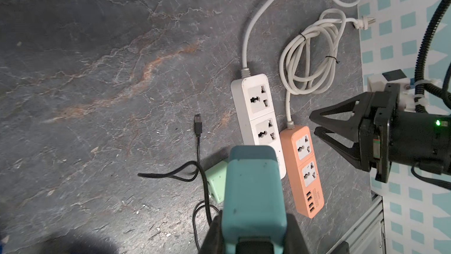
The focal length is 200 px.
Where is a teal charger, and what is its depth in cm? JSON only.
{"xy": [253, 219], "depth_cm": 7.4}
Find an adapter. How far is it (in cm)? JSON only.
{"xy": [300, 162], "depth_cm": 34.0}
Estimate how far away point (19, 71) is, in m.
0.17
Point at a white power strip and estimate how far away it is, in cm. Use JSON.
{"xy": [251, 88], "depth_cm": 27.8}
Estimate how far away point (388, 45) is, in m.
0.52
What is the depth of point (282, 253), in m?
0.07
